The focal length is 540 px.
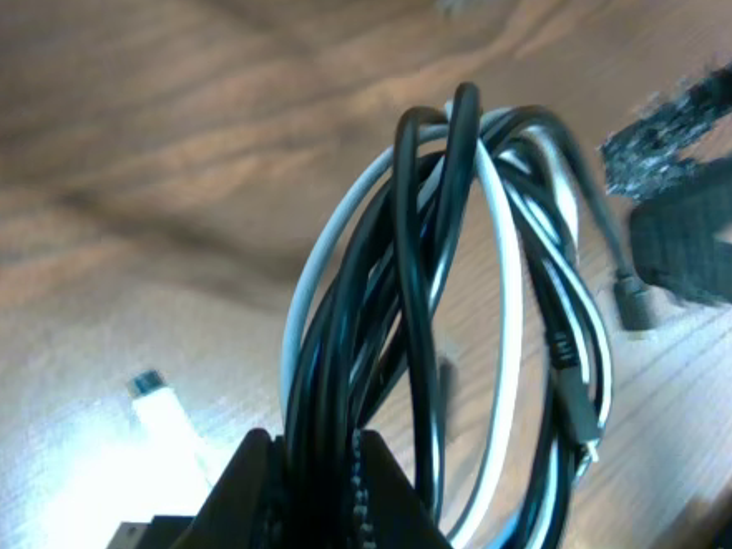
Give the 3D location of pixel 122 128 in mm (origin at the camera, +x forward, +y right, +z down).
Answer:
(223, -105, -63)

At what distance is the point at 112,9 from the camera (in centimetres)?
22.2

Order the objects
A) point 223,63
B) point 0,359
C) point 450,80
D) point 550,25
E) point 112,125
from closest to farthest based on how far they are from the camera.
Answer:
point 0,359 → point 112,125 → point 223,63 → point 450,80 → point 550,25

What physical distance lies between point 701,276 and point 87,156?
0.216 m

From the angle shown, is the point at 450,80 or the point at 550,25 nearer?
the point at 450,80

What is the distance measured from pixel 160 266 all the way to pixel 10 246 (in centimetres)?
5.9

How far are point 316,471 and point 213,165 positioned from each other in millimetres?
185

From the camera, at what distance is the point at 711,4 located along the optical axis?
448 millimetres

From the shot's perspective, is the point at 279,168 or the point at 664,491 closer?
the point at 279,168

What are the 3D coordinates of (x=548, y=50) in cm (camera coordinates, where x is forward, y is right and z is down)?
(35.5, 11.6, -14.4)

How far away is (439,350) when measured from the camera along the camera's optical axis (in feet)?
1.009

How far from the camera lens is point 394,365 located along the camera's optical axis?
10.3cm

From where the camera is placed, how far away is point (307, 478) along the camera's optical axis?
0.090m

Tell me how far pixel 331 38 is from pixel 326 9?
15mm

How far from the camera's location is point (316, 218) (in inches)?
10.62

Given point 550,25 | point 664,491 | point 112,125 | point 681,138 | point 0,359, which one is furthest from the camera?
point 664,491

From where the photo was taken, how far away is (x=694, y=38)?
437 mm

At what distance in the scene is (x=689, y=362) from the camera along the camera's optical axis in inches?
16.77

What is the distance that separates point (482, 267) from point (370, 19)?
0.499ft

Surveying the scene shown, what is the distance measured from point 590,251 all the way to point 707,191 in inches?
11.41

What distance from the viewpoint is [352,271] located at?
0.100m

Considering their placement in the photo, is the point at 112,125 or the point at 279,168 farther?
the point at 279,168

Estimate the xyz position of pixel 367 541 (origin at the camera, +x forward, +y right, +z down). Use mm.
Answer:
(61, 0, 30)
